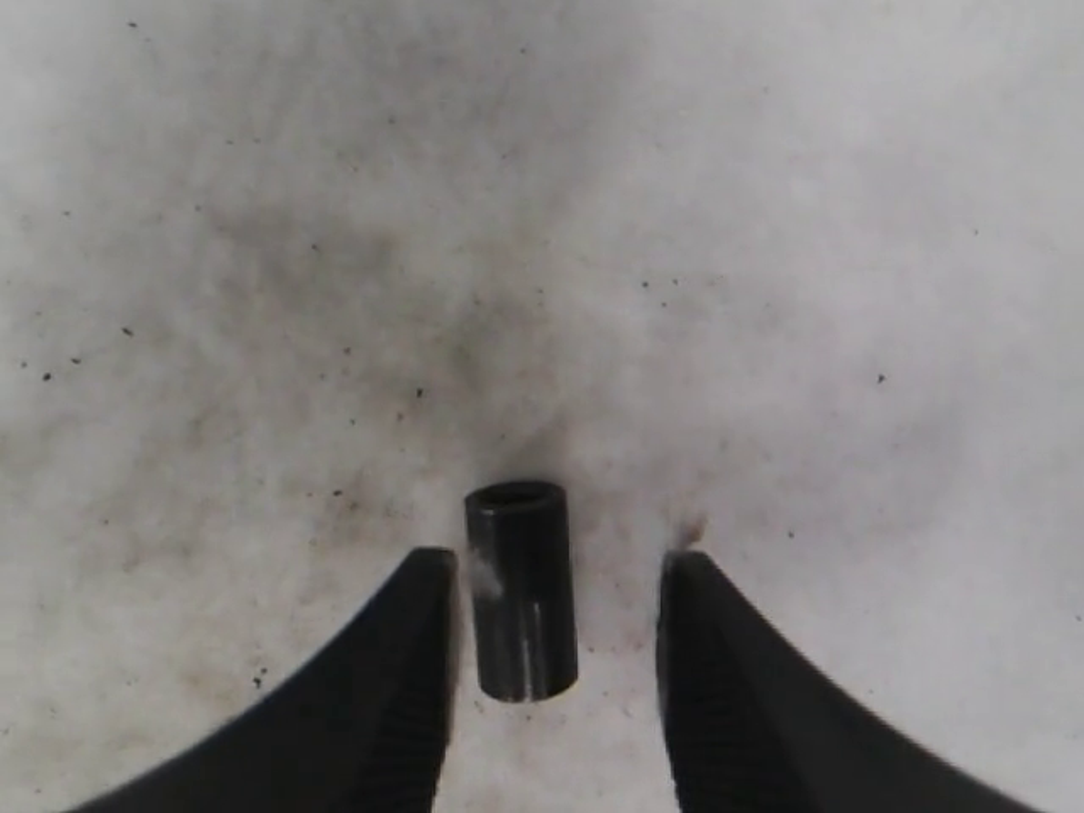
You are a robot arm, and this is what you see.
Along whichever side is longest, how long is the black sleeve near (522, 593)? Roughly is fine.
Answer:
4 centimeters
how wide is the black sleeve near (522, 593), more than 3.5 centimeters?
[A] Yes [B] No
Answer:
[B] No
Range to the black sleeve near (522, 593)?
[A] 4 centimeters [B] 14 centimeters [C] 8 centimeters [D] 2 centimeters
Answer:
[B] 14 centimeters
